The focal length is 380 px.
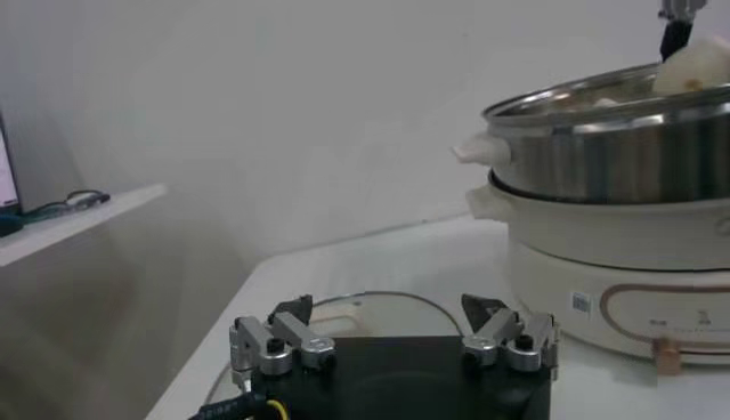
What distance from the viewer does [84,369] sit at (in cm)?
88.3

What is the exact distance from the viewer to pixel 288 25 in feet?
2.158

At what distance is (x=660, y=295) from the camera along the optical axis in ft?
0.919

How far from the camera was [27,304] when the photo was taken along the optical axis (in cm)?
83.8

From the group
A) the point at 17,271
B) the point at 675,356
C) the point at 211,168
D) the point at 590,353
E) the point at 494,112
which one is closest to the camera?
the point at 675,356

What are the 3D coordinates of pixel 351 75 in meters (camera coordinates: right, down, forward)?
(-0.030, -0.249, 0.677)

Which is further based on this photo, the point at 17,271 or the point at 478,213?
the point at 17,271

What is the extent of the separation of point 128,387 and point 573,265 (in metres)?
1.020

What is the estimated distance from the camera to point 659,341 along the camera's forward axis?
291mm

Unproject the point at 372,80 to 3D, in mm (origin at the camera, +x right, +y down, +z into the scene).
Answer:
(7, -241, 678)

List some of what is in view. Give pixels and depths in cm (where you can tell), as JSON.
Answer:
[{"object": "cover", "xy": [343, 309]}, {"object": "steamer", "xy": [616, 126], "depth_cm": 25.6}]

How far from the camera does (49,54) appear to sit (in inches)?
27.09

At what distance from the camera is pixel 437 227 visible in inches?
28.01

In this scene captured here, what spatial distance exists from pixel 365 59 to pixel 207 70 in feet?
0.959

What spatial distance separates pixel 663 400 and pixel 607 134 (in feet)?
0.679

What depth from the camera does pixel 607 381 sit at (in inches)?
12.15

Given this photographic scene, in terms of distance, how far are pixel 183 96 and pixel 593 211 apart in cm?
70.1

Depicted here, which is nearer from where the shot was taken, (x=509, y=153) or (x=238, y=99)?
(x=509, y=153)
